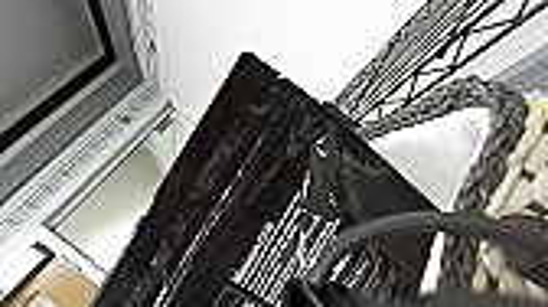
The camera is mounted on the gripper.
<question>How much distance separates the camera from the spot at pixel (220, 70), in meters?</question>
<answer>1.117 metres</answer>
